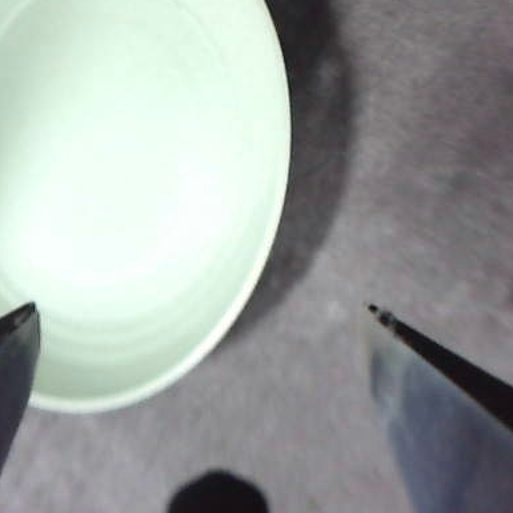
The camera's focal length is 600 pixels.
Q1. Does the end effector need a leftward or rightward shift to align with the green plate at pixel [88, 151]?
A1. Left.

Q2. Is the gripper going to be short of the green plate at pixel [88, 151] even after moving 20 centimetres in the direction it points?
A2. No.

